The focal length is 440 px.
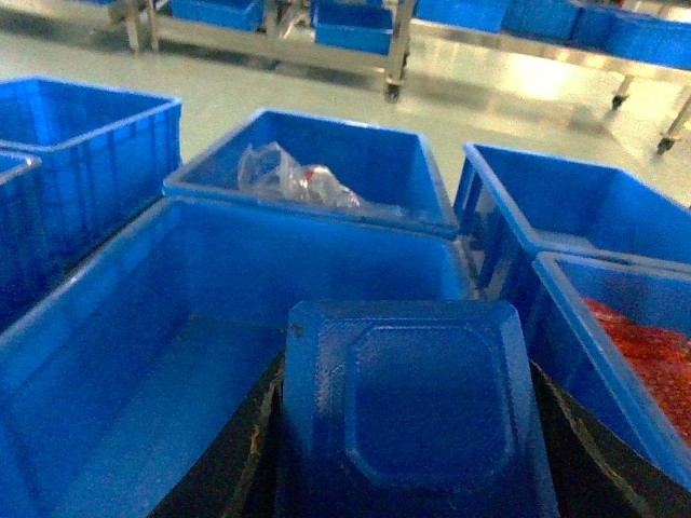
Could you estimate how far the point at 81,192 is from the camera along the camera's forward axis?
0.614 meters

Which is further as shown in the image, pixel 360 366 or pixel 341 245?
pixel 341 245

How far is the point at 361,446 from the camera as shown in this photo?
0.072 metres

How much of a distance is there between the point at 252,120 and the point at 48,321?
1.977ft

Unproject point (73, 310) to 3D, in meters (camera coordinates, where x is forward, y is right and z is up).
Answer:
(0.315, -0.204, -0.030)

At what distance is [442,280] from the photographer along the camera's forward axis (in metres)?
0.454

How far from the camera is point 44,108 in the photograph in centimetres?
89.9

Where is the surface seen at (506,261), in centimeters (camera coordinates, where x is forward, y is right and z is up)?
(59.8, 20.6, 0.9)

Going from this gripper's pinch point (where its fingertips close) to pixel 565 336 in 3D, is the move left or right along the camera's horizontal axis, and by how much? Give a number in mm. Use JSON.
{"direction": "right", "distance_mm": 189}

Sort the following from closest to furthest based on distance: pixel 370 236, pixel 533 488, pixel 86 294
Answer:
1. pixel 533 488
2. pixel 86 294
3. pixel 370 236

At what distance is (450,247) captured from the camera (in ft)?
1.552

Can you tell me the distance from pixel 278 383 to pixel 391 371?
2.0 centimetres

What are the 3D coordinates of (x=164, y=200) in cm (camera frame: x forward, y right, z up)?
(46.6, -20.4, 7.3)

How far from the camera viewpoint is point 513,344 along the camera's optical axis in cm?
8.0

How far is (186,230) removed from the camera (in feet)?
1.599

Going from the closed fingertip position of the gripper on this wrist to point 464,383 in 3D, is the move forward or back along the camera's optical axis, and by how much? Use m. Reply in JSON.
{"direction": "back", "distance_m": 0.023}

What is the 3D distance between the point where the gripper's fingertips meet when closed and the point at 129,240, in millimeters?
358

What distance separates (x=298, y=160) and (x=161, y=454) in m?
0.668

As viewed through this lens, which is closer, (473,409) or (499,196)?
(473,409)

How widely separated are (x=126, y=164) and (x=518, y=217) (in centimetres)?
61.7

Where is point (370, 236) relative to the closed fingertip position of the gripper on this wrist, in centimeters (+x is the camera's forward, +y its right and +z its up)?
(38.8, 0.8, 5.8)

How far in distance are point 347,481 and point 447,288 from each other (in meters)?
0.374

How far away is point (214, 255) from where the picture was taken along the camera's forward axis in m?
0.504

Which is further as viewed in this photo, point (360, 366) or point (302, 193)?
point (302, 193)

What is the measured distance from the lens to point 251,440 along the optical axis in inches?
2.60

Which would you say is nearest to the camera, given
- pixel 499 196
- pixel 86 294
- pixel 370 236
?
pixel 86 294

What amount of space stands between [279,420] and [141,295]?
1.288ft
